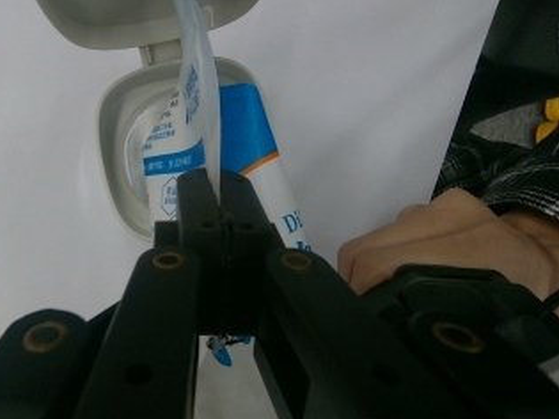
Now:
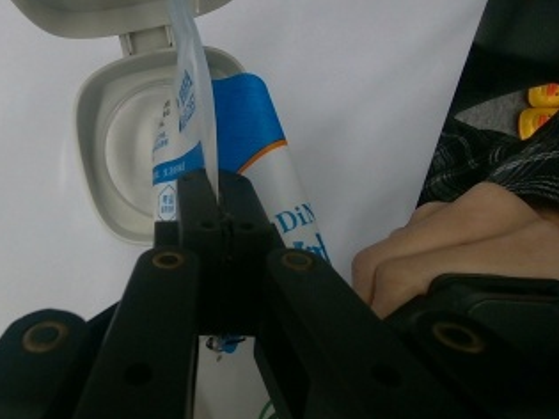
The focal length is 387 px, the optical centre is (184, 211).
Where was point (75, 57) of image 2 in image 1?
[96, 69]
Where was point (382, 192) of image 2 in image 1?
[391, 201]
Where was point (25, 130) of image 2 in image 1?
[47, 136]
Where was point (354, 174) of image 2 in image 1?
[362, 183]
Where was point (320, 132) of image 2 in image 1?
[329, 141]
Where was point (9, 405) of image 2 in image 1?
on the gripper
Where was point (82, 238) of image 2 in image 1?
[98, 240]
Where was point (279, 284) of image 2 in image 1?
on the gripper
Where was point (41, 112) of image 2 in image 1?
[63, 120]
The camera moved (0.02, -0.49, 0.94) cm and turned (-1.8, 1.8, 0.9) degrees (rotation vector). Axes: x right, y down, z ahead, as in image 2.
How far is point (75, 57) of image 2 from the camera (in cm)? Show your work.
Match in image 1: (96, 69)
Lens distortion: small
Without the rotation = (96, 69) rotated by (1.8, -1.8, -0.9) degrees = (80, 55)
Disparity in x = 80 - 75 = 5 px, too small to triangulate
Depth: about 24.2 cm
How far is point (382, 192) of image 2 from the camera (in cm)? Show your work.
Match in image 1: (391, 201)
Lens distortion: small
Without the rotation = (391, 201) rotated by (1.8, -1.8, -0.9) degrees = (376, 186)
Disparity in x = 376 - 382 = -6 px, too small to triangulate
Depth: about 26.4 cm
